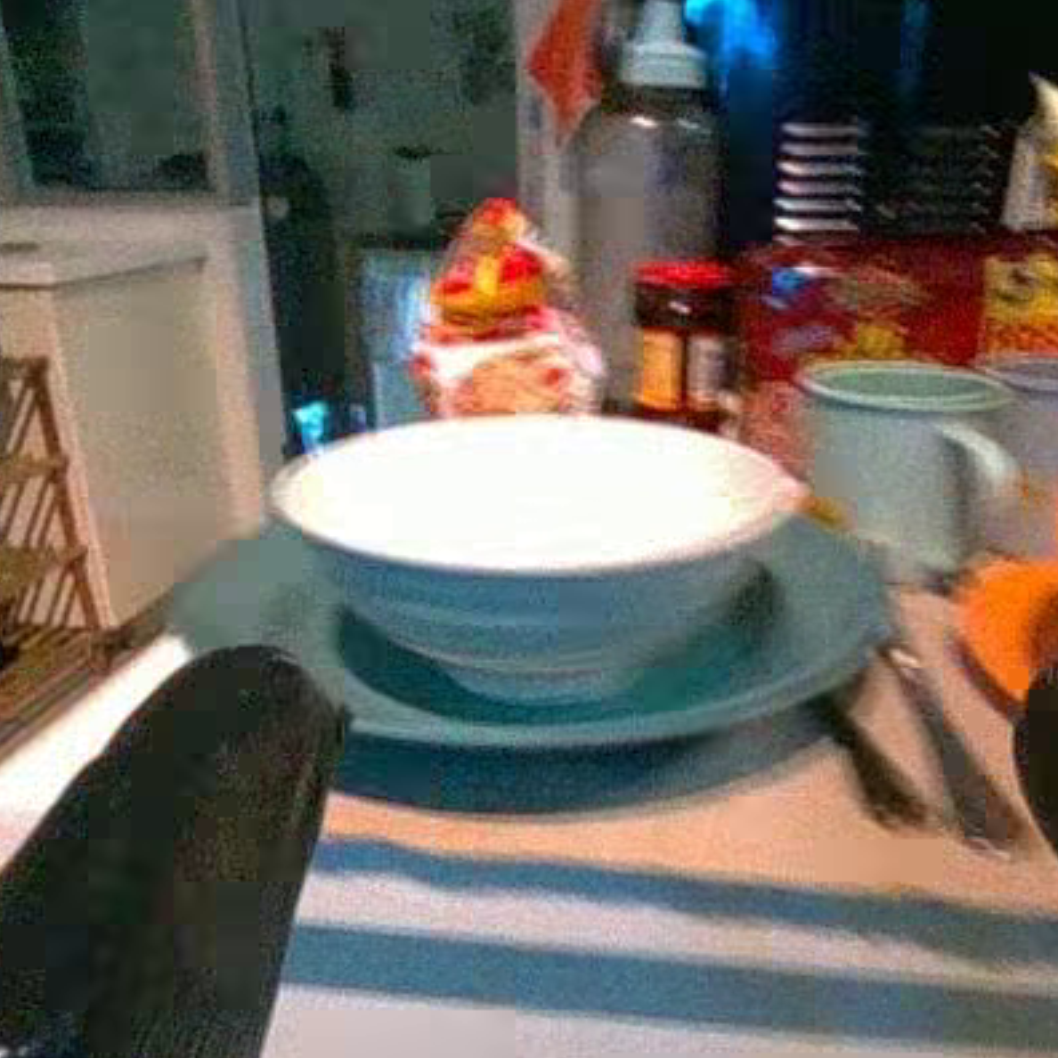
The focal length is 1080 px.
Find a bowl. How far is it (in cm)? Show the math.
Location: (538, 605)
Edge pixels: (321, 561), (752, 561)
Apparent span = 752 - 321 = 431 px
True span ≈ 11.8 cm
Depth = focal length × true span / apparent span = 1080 × 11.8 / 431 = 29.6 cm
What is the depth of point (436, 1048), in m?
0.30
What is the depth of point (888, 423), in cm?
39.7
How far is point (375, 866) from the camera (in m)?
0.27
